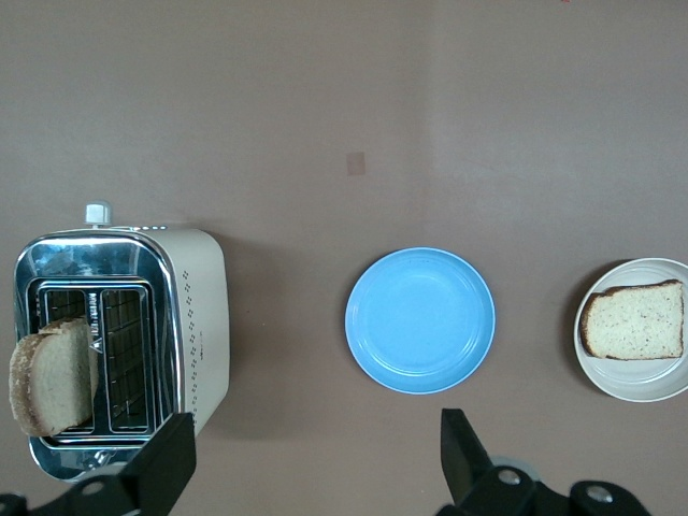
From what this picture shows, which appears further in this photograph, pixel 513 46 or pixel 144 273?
pixel 513 46

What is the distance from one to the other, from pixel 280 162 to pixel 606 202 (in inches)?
17.42

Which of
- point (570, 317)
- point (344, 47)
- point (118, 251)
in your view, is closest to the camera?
point (118, 251)

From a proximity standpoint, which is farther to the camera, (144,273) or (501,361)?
(501,361)

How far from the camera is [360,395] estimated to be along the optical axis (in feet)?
1.910

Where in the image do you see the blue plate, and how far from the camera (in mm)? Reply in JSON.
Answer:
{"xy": [419, 319], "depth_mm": 565}

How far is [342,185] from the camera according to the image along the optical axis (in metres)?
0.554

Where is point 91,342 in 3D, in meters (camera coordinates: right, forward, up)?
(-0.240, 0.387, -0.075)

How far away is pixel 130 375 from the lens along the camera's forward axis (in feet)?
1.428

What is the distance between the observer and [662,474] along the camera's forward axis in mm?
596

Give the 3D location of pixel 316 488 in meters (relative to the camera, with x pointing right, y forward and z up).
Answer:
(-0.045, 0.596, -0.325)

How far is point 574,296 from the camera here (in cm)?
57.0

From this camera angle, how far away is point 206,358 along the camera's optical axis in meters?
0.467

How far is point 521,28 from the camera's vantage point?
0.536 meters

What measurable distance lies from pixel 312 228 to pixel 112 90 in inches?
12.46

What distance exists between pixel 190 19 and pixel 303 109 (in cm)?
18.3

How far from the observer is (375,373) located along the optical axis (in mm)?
561

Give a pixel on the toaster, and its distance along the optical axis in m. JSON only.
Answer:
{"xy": [194, 311], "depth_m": 0.428}

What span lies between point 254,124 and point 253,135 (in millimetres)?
15
